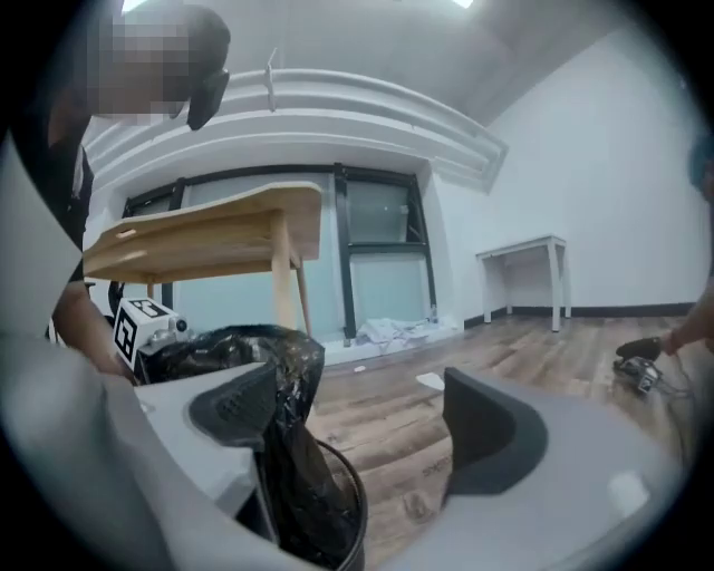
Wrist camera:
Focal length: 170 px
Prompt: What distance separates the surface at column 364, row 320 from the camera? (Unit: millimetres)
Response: 1587 millimetres.

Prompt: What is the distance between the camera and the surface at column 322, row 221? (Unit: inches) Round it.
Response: 63 inches.

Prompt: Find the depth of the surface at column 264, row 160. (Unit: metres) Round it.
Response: 1.30 metres.

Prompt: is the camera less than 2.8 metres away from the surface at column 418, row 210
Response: Yes.

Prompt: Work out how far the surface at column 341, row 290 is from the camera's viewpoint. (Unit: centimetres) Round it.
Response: 153 centimetres.

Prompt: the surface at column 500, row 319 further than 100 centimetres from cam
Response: Yes.

